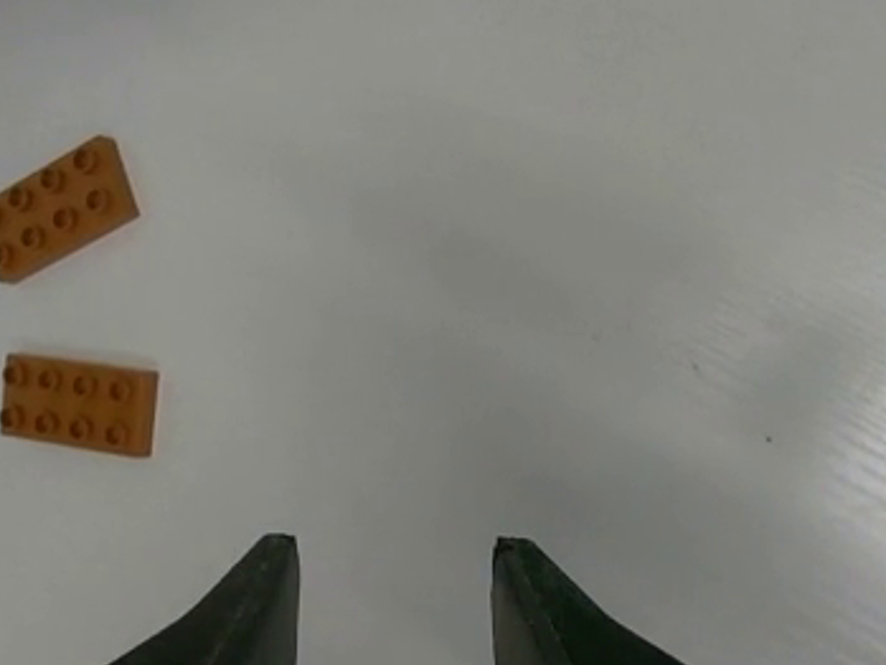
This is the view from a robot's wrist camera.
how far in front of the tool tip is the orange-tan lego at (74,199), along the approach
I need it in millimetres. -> The orange-tan lego at (74,199): 218 millimetres.
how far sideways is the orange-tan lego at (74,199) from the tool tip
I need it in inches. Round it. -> Just about 5 inches left.
